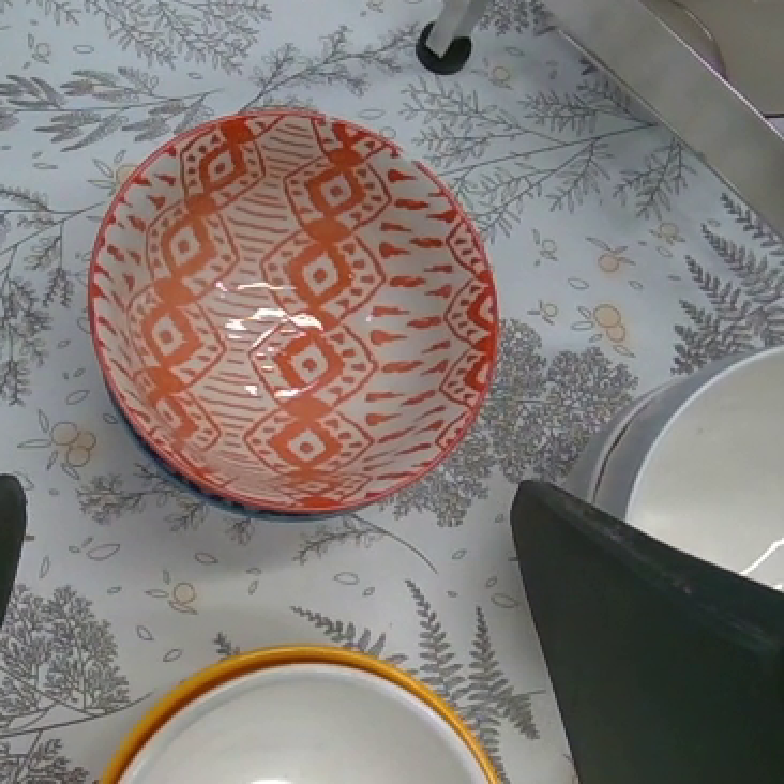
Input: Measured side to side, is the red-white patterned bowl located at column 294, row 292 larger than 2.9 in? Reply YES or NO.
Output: YES
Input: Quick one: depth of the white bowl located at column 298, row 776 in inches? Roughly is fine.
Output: ~10 in
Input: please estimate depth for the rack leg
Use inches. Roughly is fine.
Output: ~14 in
